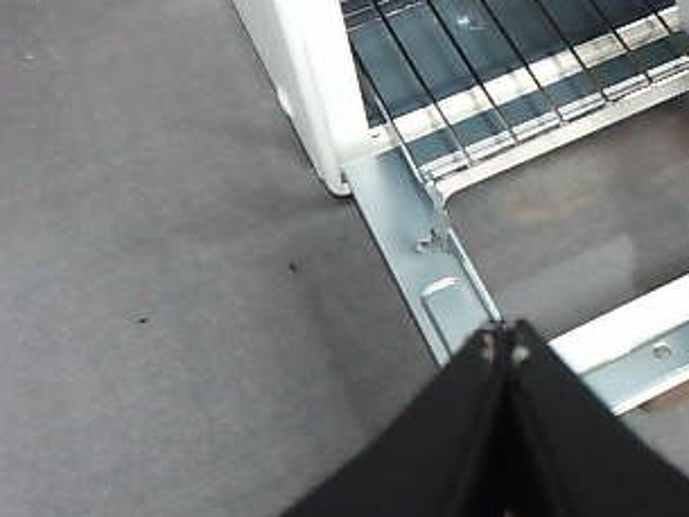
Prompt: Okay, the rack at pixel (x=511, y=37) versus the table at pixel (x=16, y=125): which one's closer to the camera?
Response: rack

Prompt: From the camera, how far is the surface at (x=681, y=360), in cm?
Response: 40.4

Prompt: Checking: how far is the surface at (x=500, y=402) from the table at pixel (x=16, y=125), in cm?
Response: 51.6

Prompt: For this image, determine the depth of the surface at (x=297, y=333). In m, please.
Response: 0.492

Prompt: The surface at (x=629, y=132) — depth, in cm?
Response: 51.7

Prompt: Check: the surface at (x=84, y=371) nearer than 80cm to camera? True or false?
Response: true

